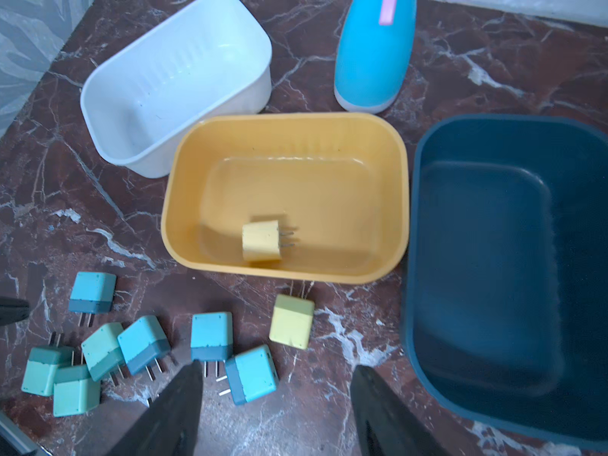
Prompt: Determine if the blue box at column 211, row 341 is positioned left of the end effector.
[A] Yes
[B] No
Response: A

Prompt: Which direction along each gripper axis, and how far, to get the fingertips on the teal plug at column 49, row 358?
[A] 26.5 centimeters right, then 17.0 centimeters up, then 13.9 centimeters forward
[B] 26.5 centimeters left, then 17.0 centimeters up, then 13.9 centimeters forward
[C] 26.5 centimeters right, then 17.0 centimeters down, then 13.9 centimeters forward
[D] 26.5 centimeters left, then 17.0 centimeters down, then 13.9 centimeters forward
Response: D

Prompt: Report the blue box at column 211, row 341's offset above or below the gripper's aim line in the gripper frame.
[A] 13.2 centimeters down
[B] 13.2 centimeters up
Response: A

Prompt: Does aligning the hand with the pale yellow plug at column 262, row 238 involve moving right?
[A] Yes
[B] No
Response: B

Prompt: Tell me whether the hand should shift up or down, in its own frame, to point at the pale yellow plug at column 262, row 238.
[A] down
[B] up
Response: A

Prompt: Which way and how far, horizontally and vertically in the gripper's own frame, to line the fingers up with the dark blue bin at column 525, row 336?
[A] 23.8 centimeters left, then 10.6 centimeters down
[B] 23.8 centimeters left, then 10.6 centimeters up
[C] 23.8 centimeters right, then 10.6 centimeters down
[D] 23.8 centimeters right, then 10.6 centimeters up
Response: C

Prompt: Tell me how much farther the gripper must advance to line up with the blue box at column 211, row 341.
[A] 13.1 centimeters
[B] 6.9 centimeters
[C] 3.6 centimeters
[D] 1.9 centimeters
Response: A

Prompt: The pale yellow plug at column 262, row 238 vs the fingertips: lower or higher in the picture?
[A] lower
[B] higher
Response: B

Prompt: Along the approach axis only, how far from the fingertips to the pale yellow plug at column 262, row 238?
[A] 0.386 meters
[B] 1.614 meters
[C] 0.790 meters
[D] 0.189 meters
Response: D

